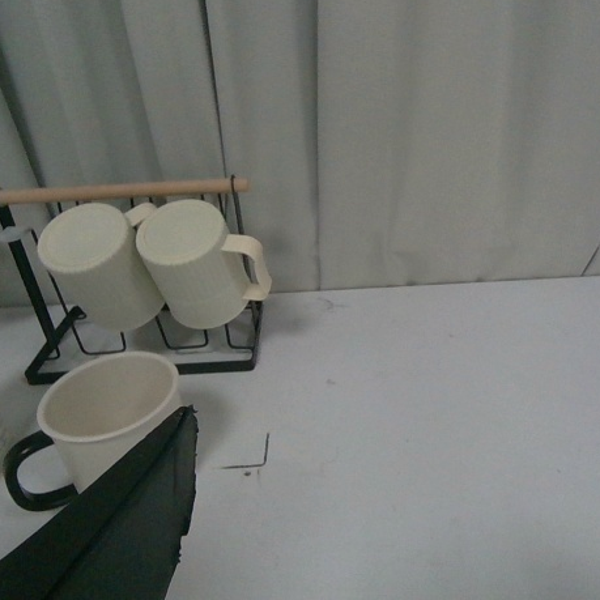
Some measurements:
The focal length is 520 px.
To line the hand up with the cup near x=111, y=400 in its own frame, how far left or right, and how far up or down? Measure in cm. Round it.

Left by 19 cm and down by 21 cm.

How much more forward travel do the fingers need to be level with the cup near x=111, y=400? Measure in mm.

236 mm.

